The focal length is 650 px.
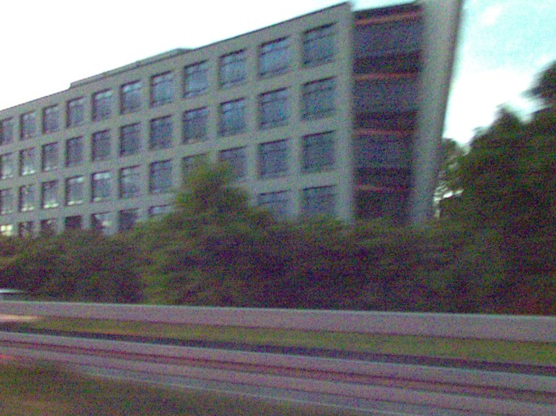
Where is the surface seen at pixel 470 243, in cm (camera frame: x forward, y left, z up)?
(3073, -851, -160)

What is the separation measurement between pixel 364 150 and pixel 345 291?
1840 centimetres

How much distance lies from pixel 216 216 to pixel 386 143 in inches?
625

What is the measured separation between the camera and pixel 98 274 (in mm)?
39396

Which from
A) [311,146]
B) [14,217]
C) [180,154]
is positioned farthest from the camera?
[14,217]

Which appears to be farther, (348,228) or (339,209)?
(339,209)

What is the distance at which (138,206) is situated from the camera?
167ft

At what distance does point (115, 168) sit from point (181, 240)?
24.5 m

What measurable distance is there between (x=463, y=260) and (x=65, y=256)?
72.1ft

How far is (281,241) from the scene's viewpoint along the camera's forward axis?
106ft

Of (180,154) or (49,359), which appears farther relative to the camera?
(180,154)

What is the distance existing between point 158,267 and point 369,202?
15.2 meters

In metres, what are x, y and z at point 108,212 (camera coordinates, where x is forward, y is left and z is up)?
(52.55, 14.01, -0.28)

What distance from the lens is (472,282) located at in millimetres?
28399

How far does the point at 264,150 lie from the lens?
4563cm

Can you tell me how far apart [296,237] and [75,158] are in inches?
1474

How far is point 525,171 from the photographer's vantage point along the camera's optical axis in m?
28.0

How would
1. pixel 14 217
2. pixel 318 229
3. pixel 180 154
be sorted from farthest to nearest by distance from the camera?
pixel 14 217
pixel 180 154
pixel 318 229

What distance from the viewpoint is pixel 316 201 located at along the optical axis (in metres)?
43.3

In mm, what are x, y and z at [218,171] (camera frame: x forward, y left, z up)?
(32407, 2986, 1757)

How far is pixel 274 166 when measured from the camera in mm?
48125

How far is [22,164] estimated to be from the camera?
202 ft
